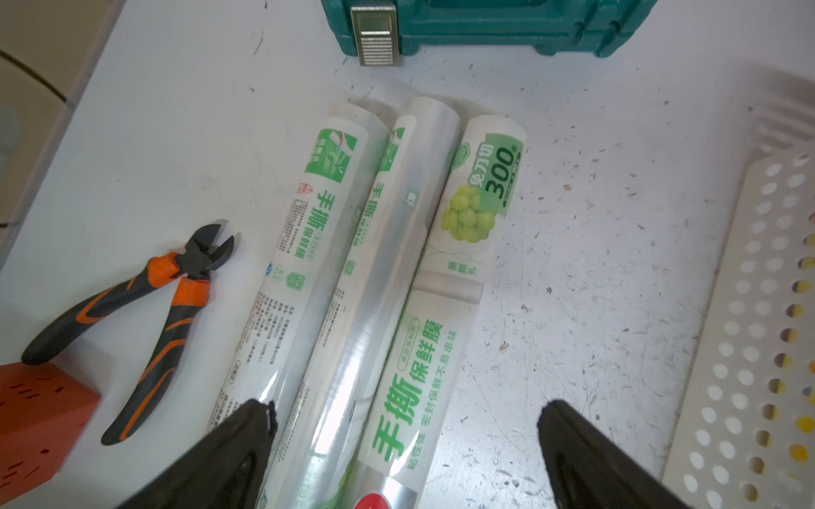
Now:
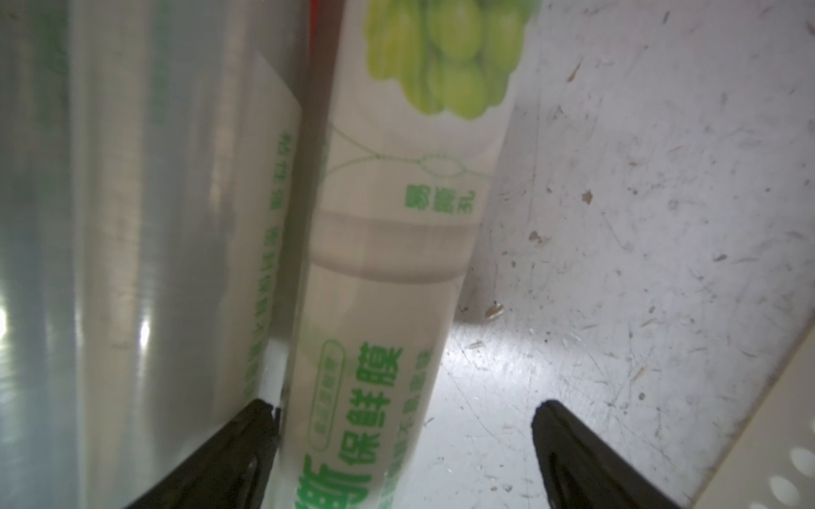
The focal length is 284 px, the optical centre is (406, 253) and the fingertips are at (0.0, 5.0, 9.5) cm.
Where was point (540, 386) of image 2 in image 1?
[533, 401]
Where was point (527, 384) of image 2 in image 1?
[525, 399]
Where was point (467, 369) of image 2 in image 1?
[489, 383]
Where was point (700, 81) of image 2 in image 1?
[595, 242]
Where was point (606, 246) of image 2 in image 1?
[562, 316]
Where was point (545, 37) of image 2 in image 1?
[523, 221]
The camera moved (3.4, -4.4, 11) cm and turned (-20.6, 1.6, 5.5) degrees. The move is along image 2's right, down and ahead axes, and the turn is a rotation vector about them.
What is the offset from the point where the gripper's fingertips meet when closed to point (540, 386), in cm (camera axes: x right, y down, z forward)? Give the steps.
Match in image 1: (533, 401)
Lens distortion: small
Corrected for the turn = (533, 401) rotated by (20.6, -1.6, -5.5) degrees = (519, 276)
Parallax in y = 276 - 386 = -110 px
Pixels from centre = 276 - 253 = 23 px
Depth = (focal length * move down - pixels from centre * move ahead) / parallax = (284 * (-4.4) - 23 * 11) / (-110) = (-1249.6 - 253) / (-110) = -1502.6 / (-110) = 13.7 cm
Right of the camera ≈ 6.4 cm
Down from the camera ≈ 6.0 cm
Offset = (right, down, depth) - fingertips = (6.4, 6.0, 13.7) - (0.0, 5.0, 9.5) = (6.4, 1.0, 4.2) cm
Between the fingers? no
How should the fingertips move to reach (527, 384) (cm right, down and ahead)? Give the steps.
Match in image 1: (525, 399)
Lens distortion: small
Corrected for the turn = (525, 399) rotated by (20.6, -1.6, -5.5) degrees = (512, 275)
Parallax in y = 275 - 384 = -109 px
Pixels from centre = 275 - 253 = 22 px
Depth = (focal length * move down - pixels from centre * move ahead) / parallax = (284 * (-4.4) - 22 * 11) / (-109) = (-1249.6 - 242) / (-109) = -1491.6 / (-109) = 13.7 cm
Right of the camera ≈ 5.8 cm
Down from the camera ≈ 5.9 cm
Offset = (right, down, depth) - fingertips = (5.8, 5.9, 13.7) - (0.0, 5.0, 9.5) = (5.8, 0.9, 4.2) cm
Between the fingers? no
